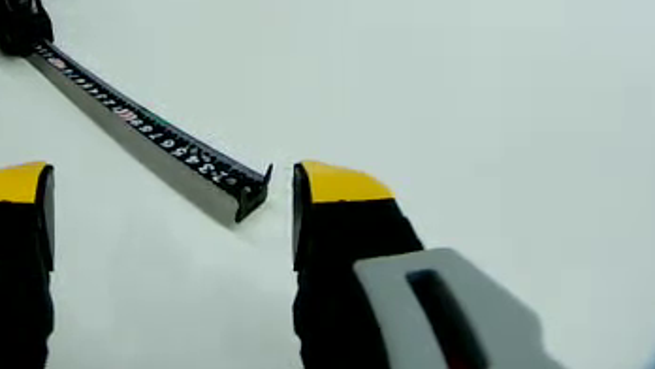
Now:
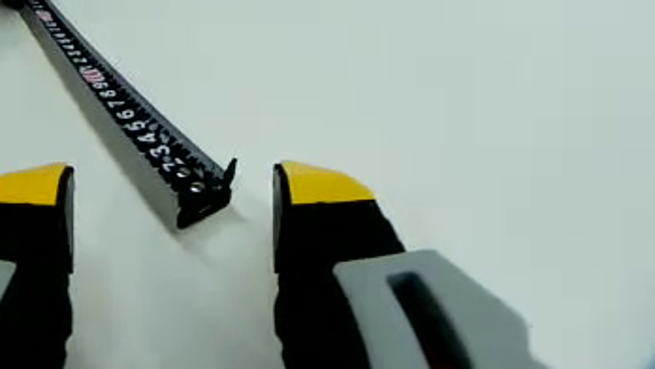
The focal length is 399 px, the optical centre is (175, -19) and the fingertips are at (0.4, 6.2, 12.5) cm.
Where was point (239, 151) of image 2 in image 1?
[270, 159]
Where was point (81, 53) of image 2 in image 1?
[108, 96]
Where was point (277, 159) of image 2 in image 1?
[297, 160]
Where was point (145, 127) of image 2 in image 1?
[187, 151]
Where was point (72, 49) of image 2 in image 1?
[97, 93]
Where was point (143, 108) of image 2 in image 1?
[181, 137]
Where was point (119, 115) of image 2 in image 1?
[162, 145]
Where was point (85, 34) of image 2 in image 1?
[105, 79]
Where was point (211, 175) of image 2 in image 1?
[252, 180]
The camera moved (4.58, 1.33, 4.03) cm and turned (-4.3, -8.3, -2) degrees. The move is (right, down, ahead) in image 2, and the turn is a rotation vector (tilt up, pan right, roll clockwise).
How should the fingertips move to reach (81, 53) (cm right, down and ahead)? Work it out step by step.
In image 1: (108, 96)
Lens distortion: small
Without the rotation = (108, 96) rotated by (4.3, 8.3, 2) degrees = (164, 61)
Shift in x = 164 - 81 = 83 px
Pixels from centre = 164 - 175 = -11 px
Depth = (focal length * move right - pixels from centre * move ahead) / shift = (399 * 4.58 - (-11) * 4.03) / 83 = (1827.42 - (-44.33)) / 83 = 1871.75 / 83 = 22.6 cm
Right of the camera: about -5.4 cm
Down from the camera: about 4.2 cm
From the fingertips = (right, down, depth) - fingertips = (-5.4, 4.2, 22.6) - (0.4, 6.2, 12.5) = (-5.8, -2.0, 10.1) cm
Between the fingers? no
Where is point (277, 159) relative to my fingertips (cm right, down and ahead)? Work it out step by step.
In image 1: (297, 160)
Lens distortion: too large to triangulate
Depth by eye: about 14.7 cm
Right of the camera: about 4.1 cm
Down from the camera: about 7.2 cm
From the fingertips = (right, down, depth) - fingertips = (4.1, 7.2, 14.7) - (0.4, 6.2, 12.5) = (3.7, 1.0, 2.2) cm
Between the fingers? no
